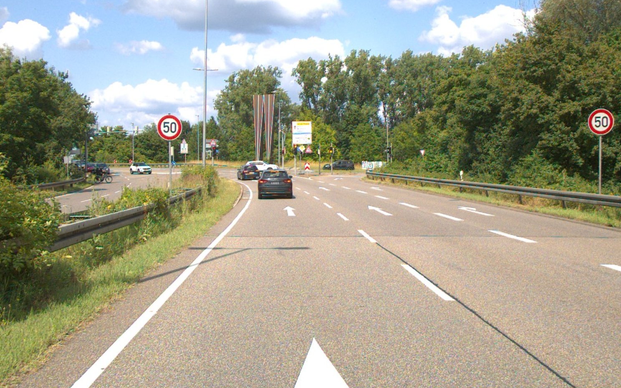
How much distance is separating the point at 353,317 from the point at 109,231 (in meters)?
5.70

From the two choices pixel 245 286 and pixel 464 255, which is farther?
pixel 464 255

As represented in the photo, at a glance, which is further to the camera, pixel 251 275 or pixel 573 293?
pixel 251 275

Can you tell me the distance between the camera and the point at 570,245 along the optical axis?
13922mm

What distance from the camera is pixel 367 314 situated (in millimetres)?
7231

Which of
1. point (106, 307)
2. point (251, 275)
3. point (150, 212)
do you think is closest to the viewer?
point (106, 307)

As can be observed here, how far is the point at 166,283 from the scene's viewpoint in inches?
356

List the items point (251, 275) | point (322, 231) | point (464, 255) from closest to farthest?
point (251, 275), point (464, 255), point (322, 231)

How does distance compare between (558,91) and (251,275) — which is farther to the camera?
(558,91)

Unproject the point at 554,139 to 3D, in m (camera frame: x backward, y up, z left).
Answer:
(-31.69, 2.43, -11.36)

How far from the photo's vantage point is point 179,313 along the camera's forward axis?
7131mm

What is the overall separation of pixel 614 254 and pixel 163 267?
8143mm

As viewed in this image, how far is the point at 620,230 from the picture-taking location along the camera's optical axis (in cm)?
1753

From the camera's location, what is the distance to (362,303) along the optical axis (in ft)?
25.7

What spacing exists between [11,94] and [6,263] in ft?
139

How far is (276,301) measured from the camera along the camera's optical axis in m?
7.87

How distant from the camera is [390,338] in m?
6.28

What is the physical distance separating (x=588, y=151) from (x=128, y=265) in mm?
27251

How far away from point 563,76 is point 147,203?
23.1 metres

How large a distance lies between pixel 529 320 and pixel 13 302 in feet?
17.2

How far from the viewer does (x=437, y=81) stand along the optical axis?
75619mm

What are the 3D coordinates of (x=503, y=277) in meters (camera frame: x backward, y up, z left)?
(-9.86, -1.14, -2.79)

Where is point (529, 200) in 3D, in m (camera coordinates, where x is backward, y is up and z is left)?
(-26.80, -0.26, -8.62)
